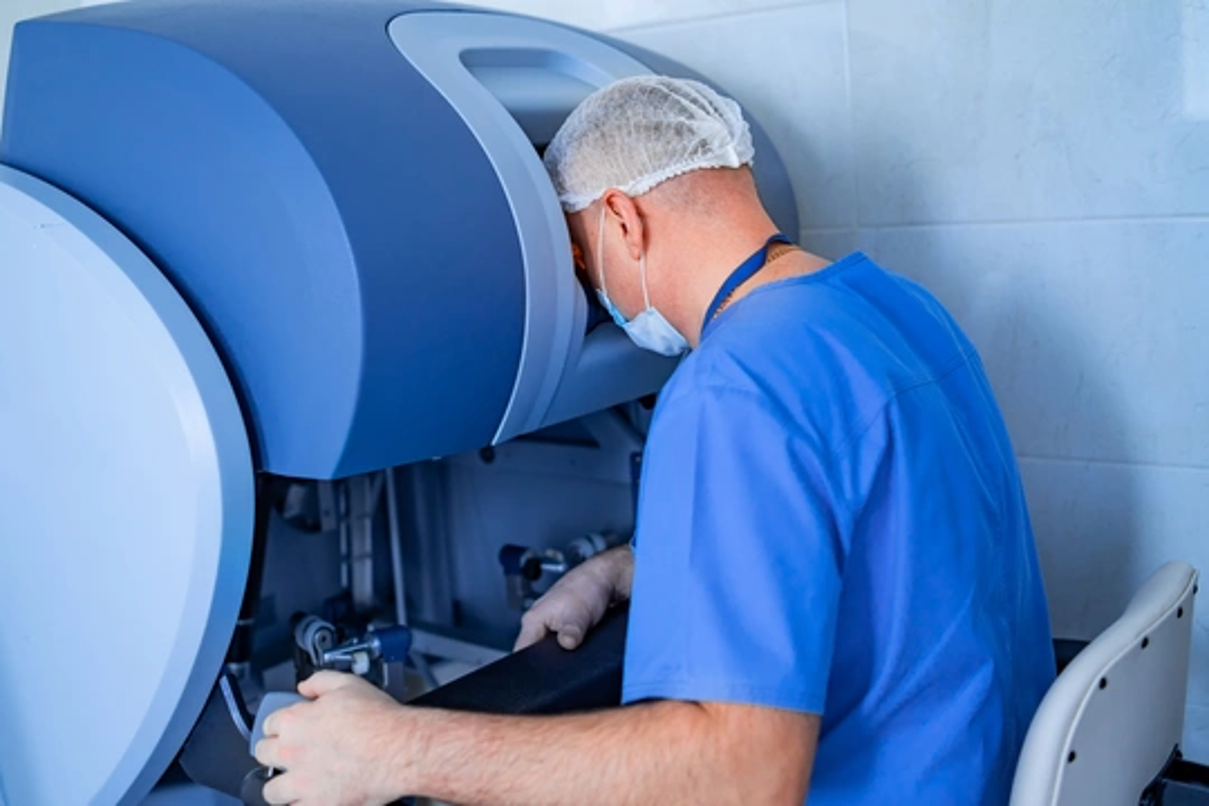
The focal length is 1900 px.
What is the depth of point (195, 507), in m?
1.87
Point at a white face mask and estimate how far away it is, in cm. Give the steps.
Position in the image: (645, 321)
Edges: (598, 218), (668, 354)
Apparent size = √((668 - 598)² + (354 - 218)²) = 153 px
Real size ≈ 17.2 cm
Distance from the camera = focal length · real size / apparent size = 1900 · 17.2 / 153 = 213.6 cm
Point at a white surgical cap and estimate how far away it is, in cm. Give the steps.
Position in the image: (643, 137)
Edges: (545, 162), (739, 115)
Apparent size = √((739 - 545)² + (162 - 115)²) = 200 px
Real size ≈ 21.5 cm
Distance from the camera = focal length · real size / apparent size = 1900 · 21.5 / 200 = 204.2 cm
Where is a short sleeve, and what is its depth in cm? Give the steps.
Position in the image: (733, 558)
Edges: (730, 388), (735, 701)
Apparent size = √((735 - 730)² + (701 - 388)²) = 313 px
Real size ≈ 29.2 cm
Distance from the camera = focal length · real size / apparent size = 1900 · 29.2 / 313 = 177.3 cm
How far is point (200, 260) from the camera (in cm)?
191.1
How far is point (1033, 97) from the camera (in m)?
2.48
